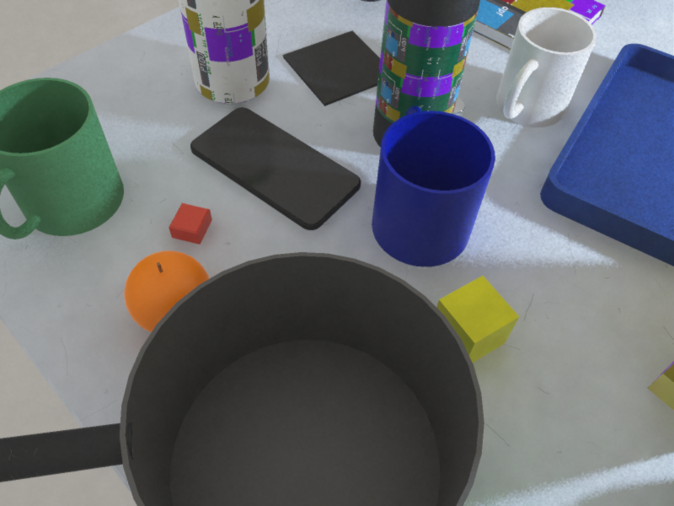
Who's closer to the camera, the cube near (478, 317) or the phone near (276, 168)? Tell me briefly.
The cube, by the look of it.

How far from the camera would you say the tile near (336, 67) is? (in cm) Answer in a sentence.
Its depth is about 68.6 centimetres.

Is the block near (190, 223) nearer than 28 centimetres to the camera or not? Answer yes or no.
No.

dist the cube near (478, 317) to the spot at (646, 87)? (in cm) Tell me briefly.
39.2 centimetres or so.

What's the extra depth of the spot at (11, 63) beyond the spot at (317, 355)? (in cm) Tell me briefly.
139.7 centimetres more distance.

